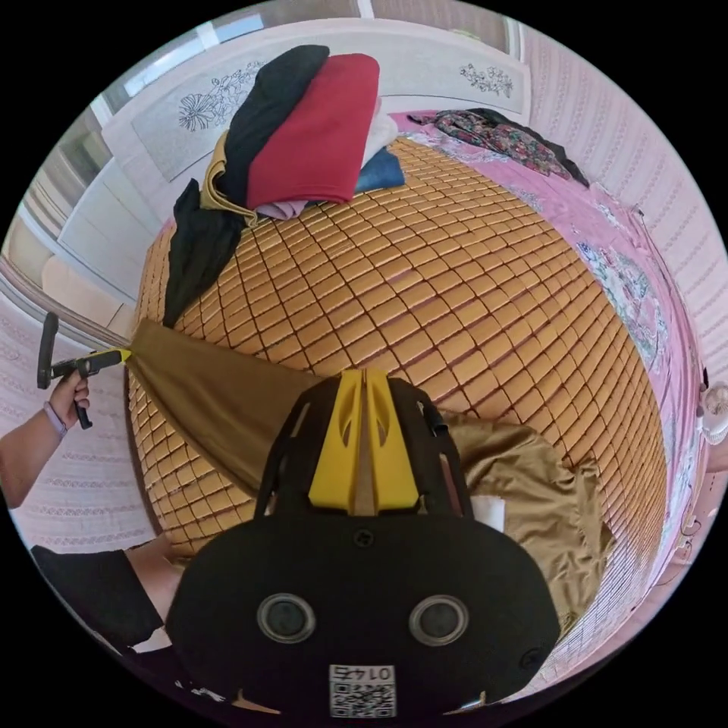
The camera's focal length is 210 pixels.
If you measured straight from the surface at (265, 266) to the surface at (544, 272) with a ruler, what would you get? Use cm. 40.3 cm.
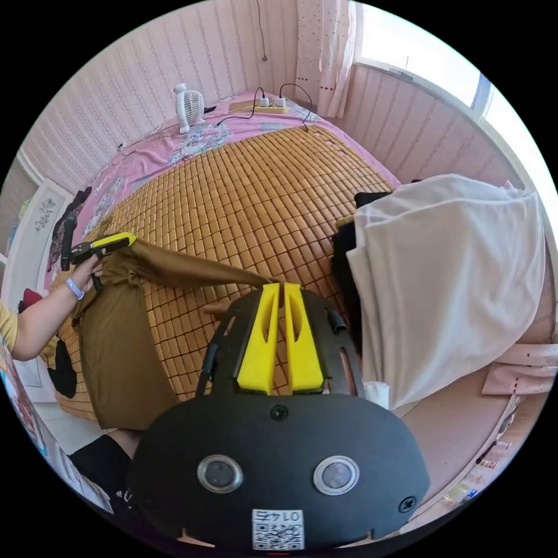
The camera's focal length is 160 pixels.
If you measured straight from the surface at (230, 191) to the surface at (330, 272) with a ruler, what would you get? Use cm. 31.5 cm.
